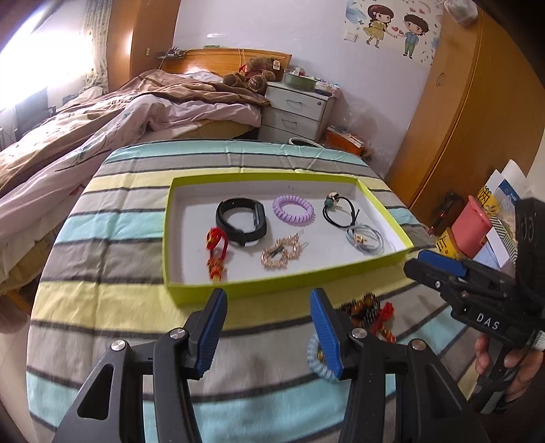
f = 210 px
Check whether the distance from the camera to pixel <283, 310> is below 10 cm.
no

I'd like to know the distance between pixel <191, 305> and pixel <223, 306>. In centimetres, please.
Straight line: 6.5 cm.

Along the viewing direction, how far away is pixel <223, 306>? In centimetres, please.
Estimated at 11.1 cm.

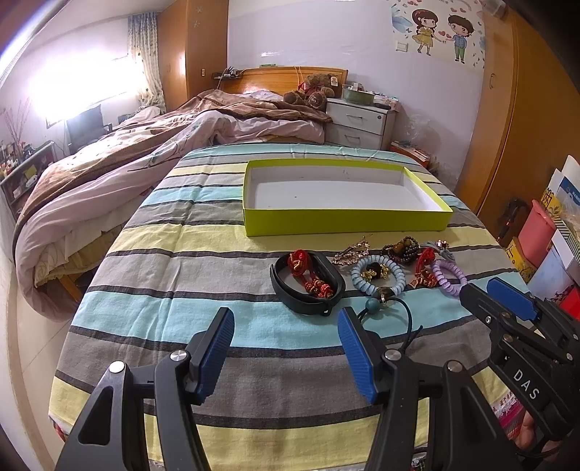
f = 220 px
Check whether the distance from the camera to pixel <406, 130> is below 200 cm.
yes

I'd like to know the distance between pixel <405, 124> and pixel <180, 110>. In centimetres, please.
Straight line: 200.8 cm.

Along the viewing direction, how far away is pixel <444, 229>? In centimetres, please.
Estimated at 26.3 cm.

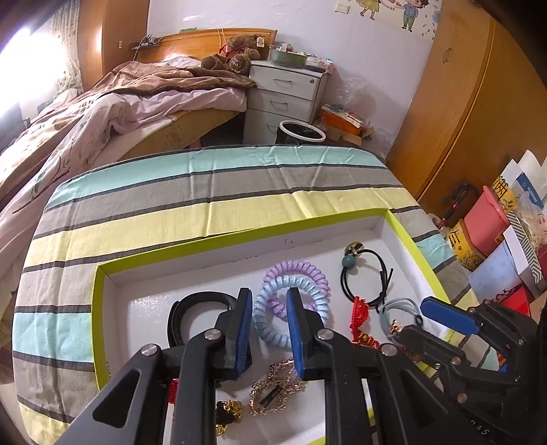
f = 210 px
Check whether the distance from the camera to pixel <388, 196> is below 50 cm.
yes

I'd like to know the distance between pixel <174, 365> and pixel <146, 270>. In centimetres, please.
Straight line: 9.8 cm.

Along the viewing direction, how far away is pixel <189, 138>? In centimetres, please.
Estimated at 79.4 cm.

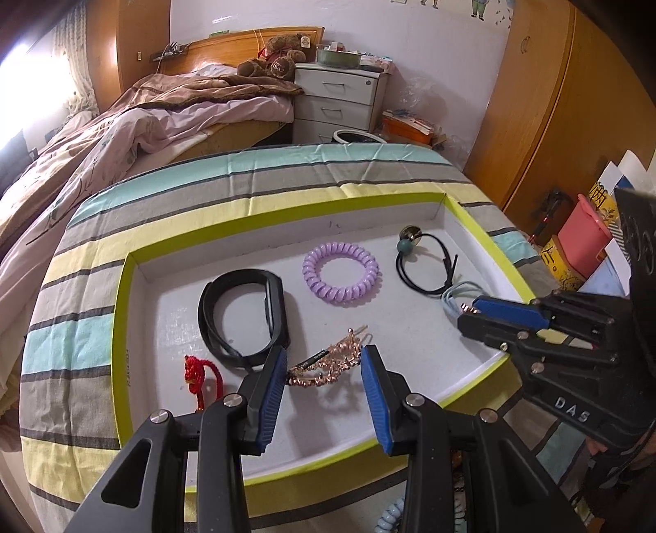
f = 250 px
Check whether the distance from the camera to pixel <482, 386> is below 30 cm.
yes

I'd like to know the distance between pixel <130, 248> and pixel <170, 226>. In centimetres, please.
Straight line: 4.5 cm.

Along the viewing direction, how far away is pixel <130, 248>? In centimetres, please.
Estimated at 18.0 cm.

